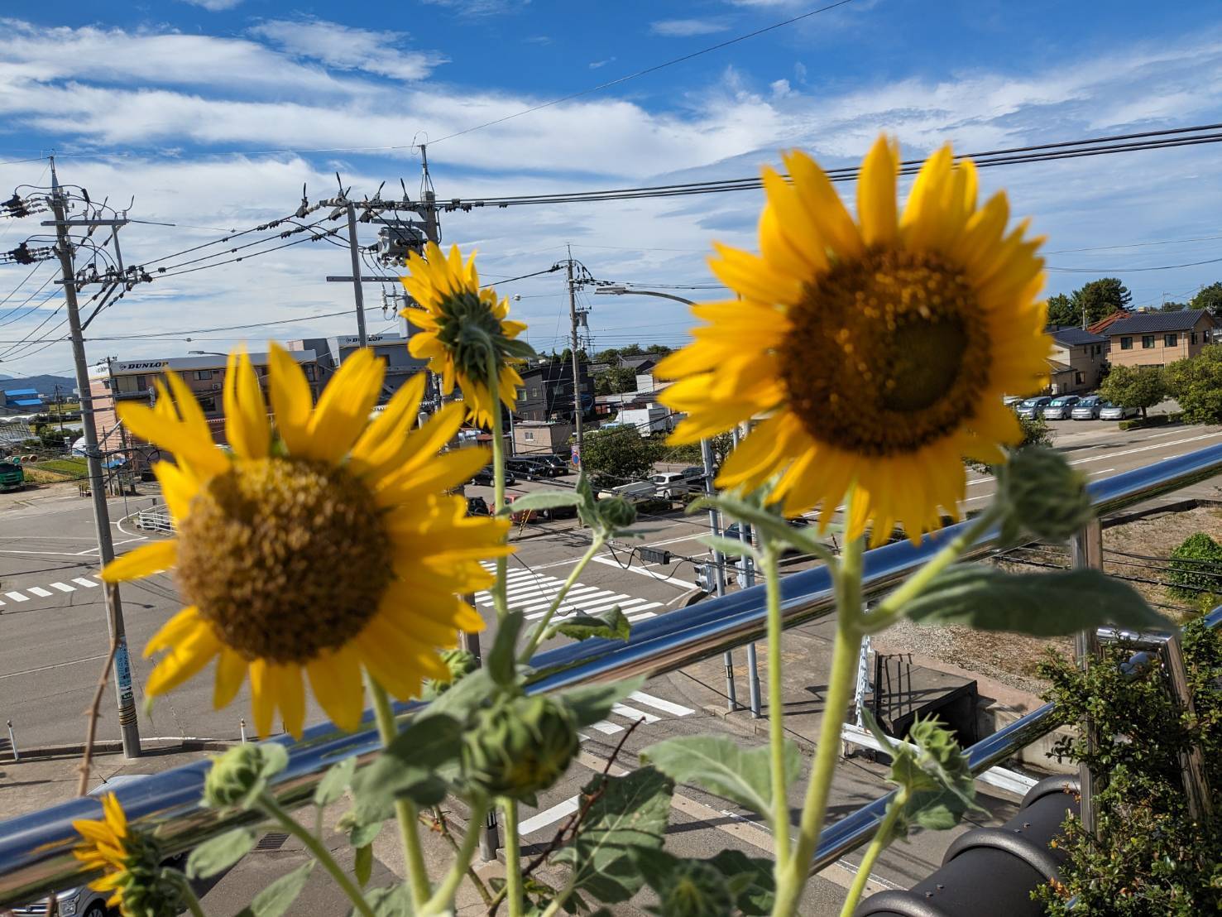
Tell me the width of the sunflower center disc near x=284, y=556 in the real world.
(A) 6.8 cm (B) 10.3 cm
(A)
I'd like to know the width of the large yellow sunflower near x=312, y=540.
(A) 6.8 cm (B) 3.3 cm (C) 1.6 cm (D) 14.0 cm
(D)
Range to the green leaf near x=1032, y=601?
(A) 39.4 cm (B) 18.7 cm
(A)
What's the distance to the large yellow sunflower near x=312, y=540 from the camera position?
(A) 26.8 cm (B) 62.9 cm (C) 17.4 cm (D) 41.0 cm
(D)
